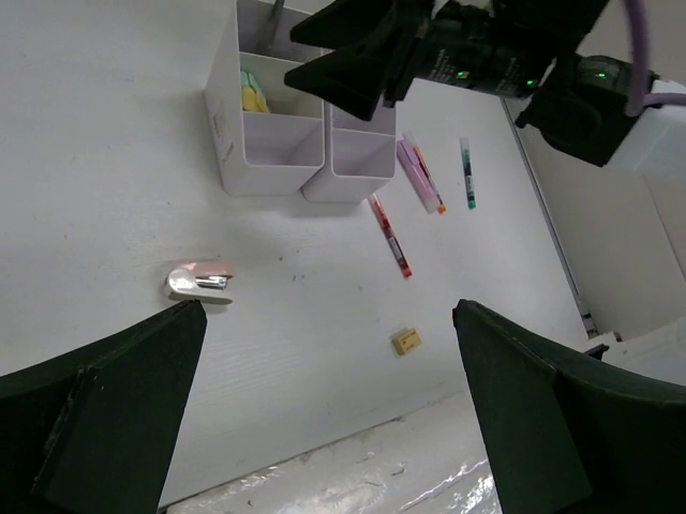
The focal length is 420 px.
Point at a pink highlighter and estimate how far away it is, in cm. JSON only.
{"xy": [411, 163], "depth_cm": 63.3}
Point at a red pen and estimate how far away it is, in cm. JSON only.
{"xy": [375, 202], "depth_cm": 57.8}
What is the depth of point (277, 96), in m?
0.469
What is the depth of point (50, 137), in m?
0.391
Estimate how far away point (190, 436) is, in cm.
37.4
